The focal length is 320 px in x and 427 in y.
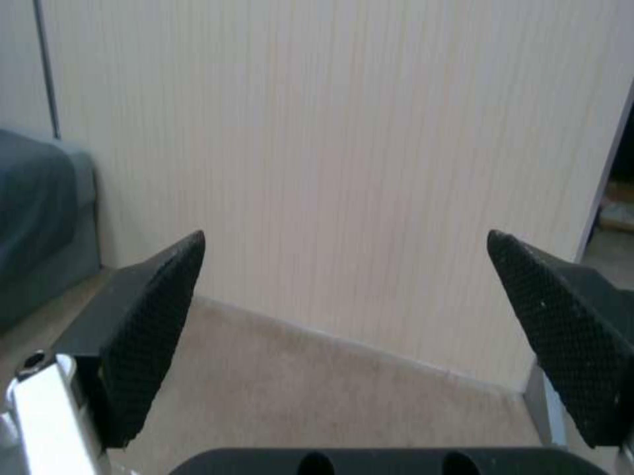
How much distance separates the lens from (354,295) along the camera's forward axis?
0.811 m

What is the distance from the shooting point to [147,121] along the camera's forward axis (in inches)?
32.51

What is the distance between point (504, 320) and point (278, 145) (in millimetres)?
591

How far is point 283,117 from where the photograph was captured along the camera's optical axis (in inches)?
28.39

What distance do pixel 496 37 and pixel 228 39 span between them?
0.527m

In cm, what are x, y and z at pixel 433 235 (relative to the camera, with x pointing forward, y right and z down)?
(70.8, 25.2, -0.4)

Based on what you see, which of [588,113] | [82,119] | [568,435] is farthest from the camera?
[82,119]

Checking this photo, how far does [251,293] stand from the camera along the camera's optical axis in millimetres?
896

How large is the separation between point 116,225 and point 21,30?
435 mm

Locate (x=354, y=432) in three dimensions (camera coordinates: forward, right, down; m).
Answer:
(0.653, 0.073, 0.295)

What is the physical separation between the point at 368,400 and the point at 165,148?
0.686 meters

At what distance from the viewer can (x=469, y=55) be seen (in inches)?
22.90

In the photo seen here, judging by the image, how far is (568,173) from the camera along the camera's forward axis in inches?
23.41

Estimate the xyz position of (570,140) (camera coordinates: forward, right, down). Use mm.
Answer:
(577, 452, -133)

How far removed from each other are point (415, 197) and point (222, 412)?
52.1 centimetres

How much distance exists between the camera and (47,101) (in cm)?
89.2

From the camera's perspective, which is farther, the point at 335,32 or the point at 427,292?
the point at 427,292

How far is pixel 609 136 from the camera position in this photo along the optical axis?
1.836 feet

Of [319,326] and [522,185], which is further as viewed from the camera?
[319,326]

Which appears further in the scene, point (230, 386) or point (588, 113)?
point (230, 386)

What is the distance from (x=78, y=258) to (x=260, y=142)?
2.011 feet

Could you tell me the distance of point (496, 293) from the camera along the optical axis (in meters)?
0.710

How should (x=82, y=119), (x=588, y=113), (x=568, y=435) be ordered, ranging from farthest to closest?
(x=82, y=119)
(x=568, y=435)
(x=588, y=113)
